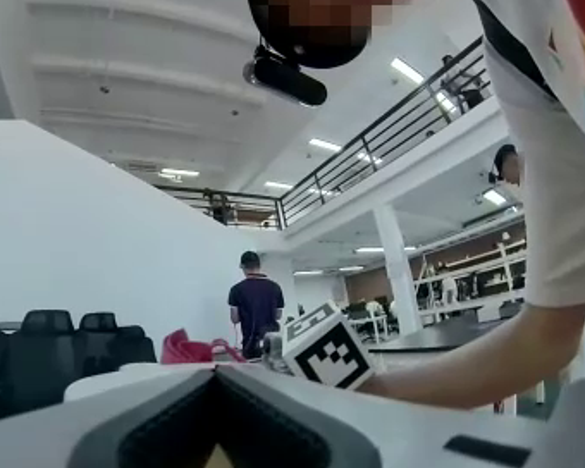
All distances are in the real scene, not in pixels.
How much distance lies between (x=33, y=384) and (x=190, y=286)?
202.5 cm

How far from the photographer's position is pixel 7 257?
160.4cm

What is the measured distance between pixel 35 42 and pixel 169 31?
272.2 cm

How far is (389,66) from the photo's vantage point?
5.735 metres

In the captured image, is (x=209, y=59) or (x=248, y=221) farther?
(x=248, y=221)

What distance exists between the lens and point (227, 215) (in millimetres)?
6171

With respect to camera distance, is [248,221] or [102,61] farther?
[248,221]

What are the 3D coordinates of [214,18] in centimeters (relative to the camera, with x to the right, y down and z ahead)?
(-122.7, -420.4, 405.1)

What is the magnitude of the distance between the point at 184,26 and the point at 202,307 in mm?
5186

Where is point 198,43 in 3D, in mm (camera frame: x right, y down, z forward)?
(-1694, -3997, 4471)

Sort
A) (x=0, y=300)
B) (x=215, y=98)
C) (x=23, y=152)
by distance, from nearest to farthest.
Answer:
(x=0, y=300), (x=23, y=152), (x=215, y=98)

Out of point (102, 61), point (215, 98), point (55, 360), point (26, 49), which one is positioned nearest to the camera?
point (55, 360)

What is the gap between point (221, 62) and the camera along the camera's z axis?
16.785ft

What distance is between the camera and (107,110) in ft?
16.352

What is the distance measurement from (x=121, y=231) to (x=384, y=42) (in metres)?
6.240

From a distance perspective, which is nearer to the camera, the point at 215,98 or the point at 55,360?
the point at 55,360

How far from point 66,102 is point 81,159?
385.5cm

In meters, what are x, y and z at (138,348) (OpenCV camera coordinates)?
(-1.411, 1.118, 2.048)

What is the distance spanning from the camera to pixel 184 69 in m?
4.940

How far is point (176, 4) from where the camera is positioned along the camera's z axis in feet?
11.562

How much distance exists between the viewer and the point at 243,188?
29.969 feet

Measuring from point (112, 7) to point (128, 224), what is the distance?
404.9 cm

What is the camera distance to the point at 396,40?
5.024 meters
